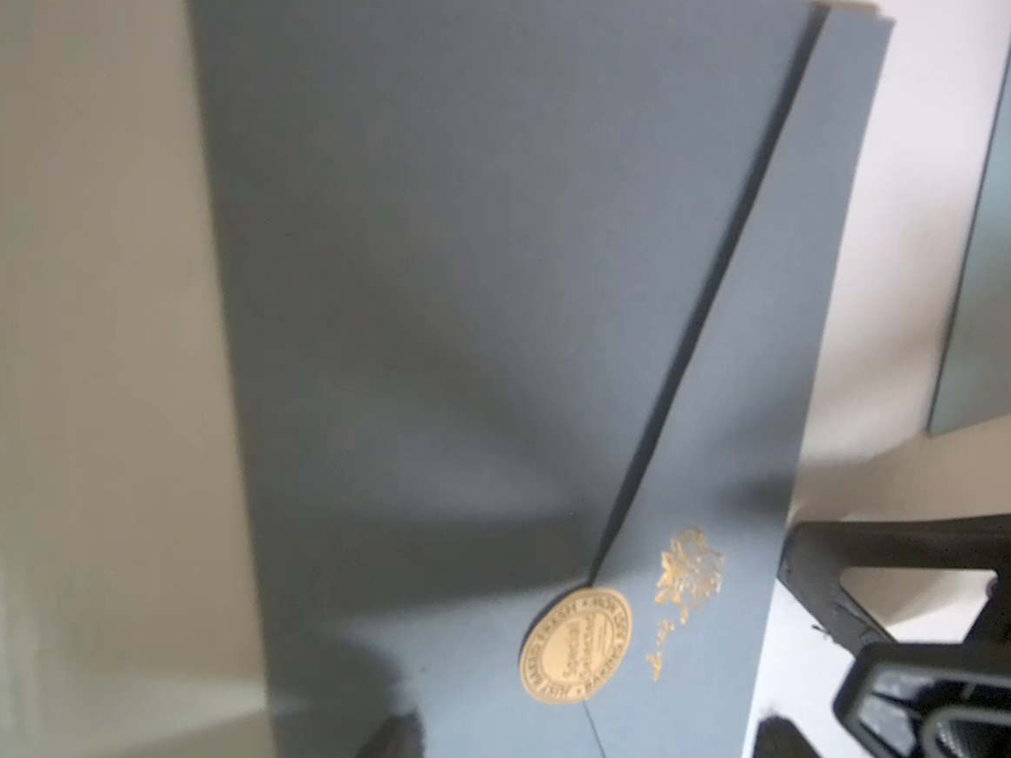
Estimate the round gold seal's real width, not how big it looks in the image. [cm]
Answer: 2.6 centimeters
